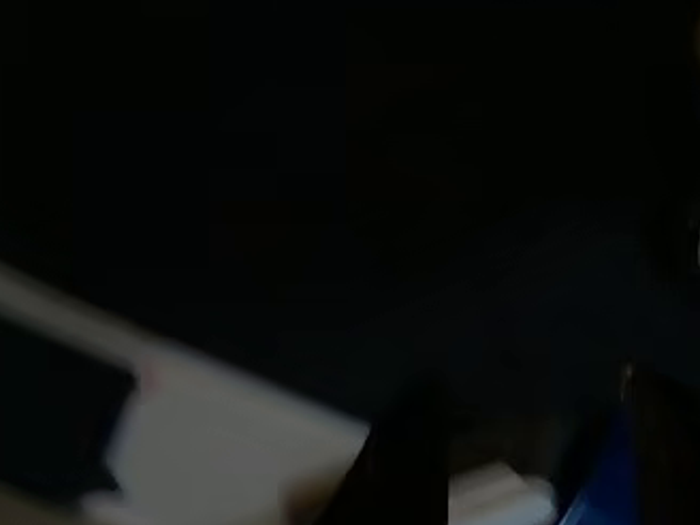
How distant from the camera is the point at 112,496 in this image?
64.0 centimetres

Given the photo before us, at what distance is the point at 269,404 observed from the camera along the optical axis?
23.10 inches

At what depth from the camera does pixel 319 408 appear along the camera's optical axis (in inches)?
22.91

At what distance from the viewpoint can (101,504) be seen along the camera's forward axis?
64.6 cm

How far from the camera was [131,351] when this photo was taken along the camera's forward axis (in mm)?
590

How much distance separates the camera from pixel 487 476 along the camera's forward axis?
58.4 cm

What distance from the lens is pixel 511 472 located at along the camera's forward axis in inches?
22.81

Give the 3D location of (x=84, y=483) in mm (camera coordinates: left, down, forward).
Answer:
(182, 155, 635)

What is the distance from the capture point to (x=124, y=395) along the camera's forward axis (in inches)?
23.83

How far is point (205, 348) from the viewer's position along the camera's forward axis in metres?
0.58

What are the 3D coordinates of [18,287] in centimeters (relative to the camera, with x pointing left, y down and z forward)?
(20.6, 1.7, 58.8)
